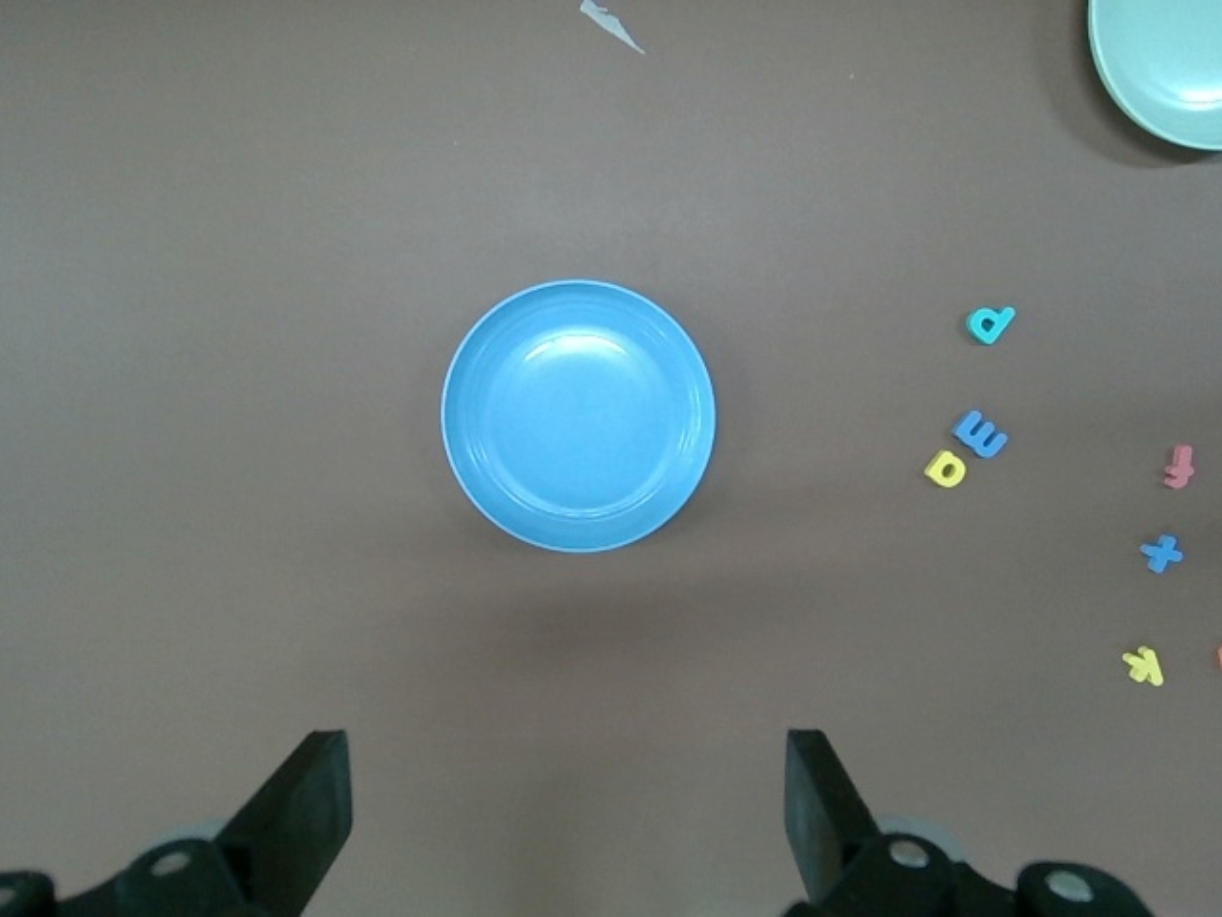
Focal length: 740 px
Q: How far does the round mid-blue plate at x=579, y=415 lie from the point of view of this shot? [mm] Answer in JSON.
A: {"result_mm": 552}
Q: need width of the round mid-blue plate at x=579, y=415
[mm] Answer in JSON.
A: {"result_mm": 197}
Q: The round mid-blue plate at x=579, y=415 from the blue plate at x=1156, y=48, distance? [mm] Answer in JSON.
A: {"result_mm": 476}
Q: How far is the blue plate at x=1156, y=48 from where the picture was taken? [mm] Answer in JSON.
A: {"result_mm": 511}
